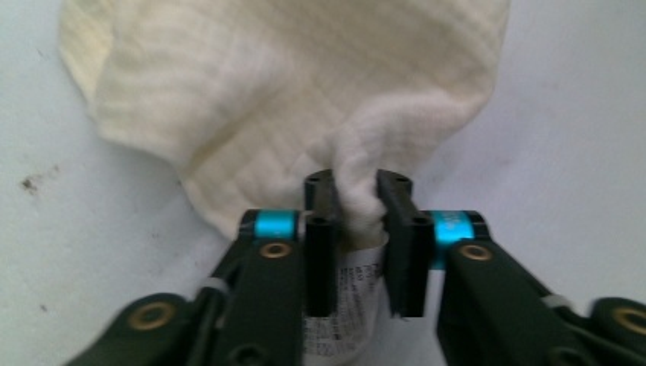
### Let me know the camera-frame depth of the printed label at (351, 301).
About 8.3 centimetres.

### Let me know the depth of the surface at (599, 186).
About 12.6 centimetres.

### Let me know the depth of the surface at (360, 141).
About 9.2 centimetres.

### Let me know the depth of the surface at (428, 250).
About 7.3 centimetres.

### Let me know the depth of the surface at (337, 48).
About 9.9 centimetres.

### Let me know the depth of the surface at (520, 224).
About 11.9 centimetres.

